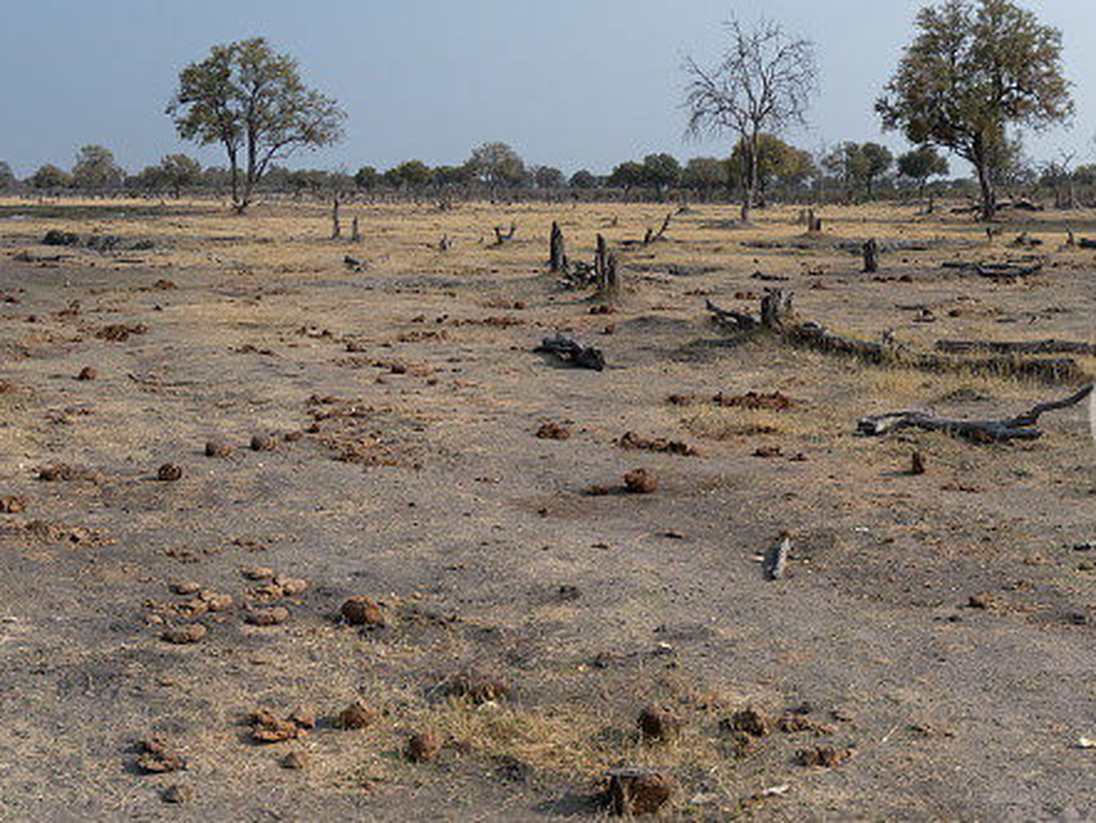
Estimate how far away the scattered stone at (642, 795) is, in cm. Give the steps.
Edges: (599, 792), (676, 792)
Real size ≈ 25.7 cm
Size in the image = 676 − 599 = 77 px
Focal length ≈ 1350 px
Depth = focal length × real size ÷ size in the image = 1350 × 25.7 ÷ 77 = 450.6 cm
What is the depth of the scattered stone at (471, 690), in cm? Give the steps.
Edges: (442, 683), (508, 697)
Real size ≈ 27.8 cm
Size in the image = √((508 − 442)² + (697 − 683)²) = 67 px
Depth = focal length × real size ÷ size in the image = 1350 × 27.8 ÷ 67 = 560.1 cm
